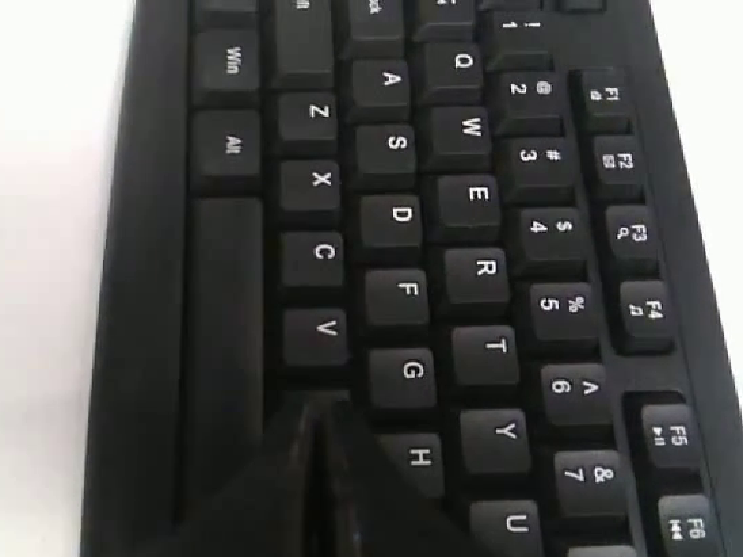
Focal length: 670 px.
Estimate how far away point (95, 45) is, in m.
0.188
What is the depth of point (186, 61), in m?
0.173
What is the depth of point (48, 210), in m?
0.173
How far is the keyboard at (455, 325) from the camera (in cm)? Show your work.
Actual size ~ 14.3 cm
Opposite edges: (99, 325), (719, 325)
Apparent size = 719 - 99 = 620 px
Depth = focal length * actual size / apparent size = 670 * 14.3 / 620 = 15.5 cm
